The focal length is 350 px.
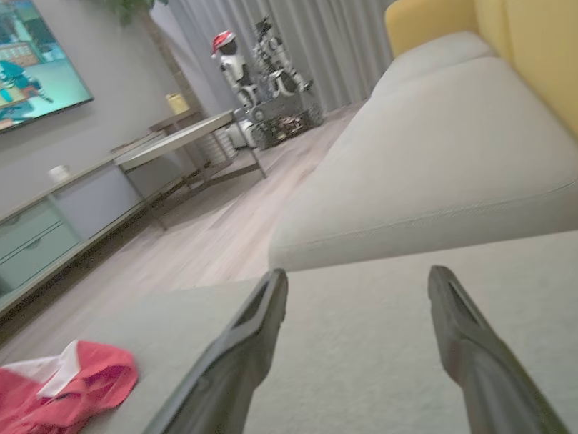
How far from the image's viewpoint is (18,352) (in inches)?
65.91

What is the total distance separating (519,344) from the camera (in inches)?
7.86

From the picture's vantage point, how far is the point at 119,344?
1.546 ft

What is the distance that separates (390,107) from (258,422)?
953 mm

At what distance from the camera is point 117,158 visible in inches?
99.25

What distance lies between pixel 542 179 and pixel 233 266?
118.6 cm

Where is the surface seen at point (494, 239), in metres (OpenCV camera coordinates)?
(0.278, 0.028, 0.442)

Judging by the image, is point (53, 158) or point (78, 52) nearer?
point (53, 158)

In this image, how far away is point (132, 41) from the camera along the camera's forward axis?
336.4 centimetres

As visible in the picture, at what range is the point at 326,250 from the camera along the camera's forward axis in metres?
0.574

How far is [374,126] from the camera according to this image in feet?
3.003

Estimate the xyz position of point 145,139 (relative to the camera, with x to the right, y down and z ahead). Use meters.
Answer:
(-1.021, -0.555, 2.832)

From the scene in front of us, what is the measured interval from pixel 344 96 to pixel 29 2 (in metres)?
2.433

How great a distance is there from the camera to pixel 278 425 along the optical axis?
238 millimetres

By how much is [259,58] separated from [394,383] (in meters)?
3.540

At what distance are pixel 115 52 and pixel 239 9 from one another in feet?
3.967

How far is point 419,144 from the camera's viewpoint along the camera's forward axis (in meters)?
0.649

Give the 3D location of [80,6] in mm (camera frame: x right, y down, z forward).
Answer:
(-1531, -1555, 3005)

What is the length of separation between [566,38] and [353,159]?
43.6 centimetres

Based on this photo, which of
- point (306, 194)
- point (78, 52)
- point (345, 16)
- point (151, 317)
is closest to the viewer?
point (151, 317)

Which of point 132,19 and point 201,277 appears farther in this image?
point 132,19

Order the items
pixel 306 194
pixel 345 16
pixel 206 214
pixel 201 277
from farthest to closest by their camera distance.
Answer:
pixel 345 16 → pixel 206 214 → pixel 201 277 → pixel 306 194

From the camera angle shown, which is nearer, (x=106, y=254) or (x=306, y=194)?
(x=306, y=194)
